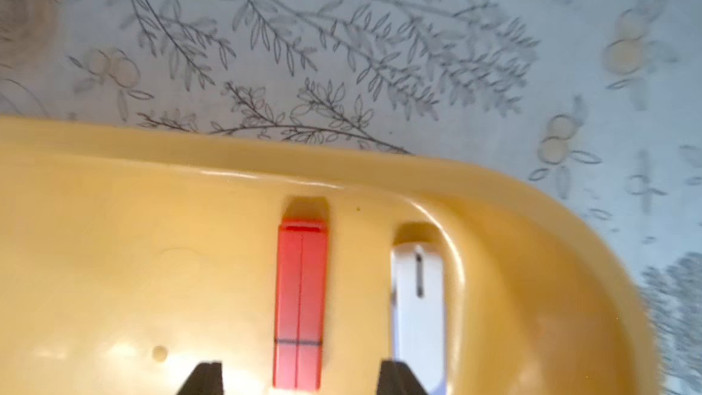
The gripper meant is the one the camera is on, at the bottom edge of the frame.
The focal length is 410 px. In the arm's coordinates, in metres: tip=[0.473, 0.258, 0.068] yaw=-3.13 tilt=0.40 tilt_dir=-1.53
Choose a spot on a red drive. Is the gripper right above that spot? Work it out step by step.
Red drive: pixel (303, 237)
Where the gripper would land: (303, 303)
Error right in the picture ~ -0.001 m
Error up in the picture ~ 0.021 m
Picture right, in the arm's axes = (cos(yaw), sin(yaw)) = (cos(-3.13), sin(-3.13)) = (-1.000, -0.012)
Picture up, in the arm's axes = (-sin(yaw), cos(yaw)) = (0.012, -1.000)
Move = error right * picture right + error up * picture up = -0.001 * (-1.000, -0.012) + 0.021 * (0.012, -1.000) = (0.001, -0.021) m
Goal = tip + move = (0.473, 0.258) + (0.001, -0.021) = (0.474, 0.237) m
Distance to move = sqrt(0.001**2 + (-0.021)**2) = 0.021 m
Lined up (within 0.02 m)? 0.021 >= 0.02, so no
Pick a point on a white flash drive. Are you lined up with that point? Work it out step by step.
White flash drive: pixel (415, 265)
Where the gripper would land: (303, 303)
Error right in the picture ~ 0.037 m
Error up in the picture ~ 0.014 m
Picture right, in the arm's axes = (cos(yaw), sin(yaw)) = (cos(-3.13), sin(-3.13)) = (-1.000, -0.012)
Picture up, in the arm's axes = (-sin(yaw), cos(yaw)) = (0.012, -1.000)
Move = error right * picture right + error up * picture up = 0.037 * (-1.000, -0.012) + 0.014 * (0.012, -1.000) = (-0.037, -0.014) m
Goal = tip + move = (0.473, 0.258) + (-0.037, -0.014) = (0.436, 0.244) m
Distance to move = sqrt((-0.037)**2 + (-0.014)**2) = 0.040 m
Lined up (within 0.02 m)? 0.040 >= 0.02, so no
